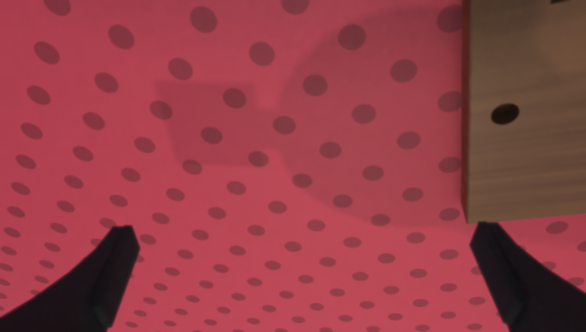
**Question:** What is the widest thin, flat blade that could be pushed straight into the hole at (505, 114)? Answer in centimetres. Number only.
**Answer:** 0.8

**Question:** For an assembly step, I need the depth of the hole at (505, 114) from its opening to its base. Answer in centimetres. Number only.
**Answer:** 0.6

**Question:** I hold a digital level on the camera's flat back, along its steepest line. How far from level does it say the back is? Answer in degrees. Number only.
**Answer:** 43

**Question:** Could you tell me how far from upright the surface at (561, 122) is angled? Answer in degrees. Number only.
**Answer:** 90

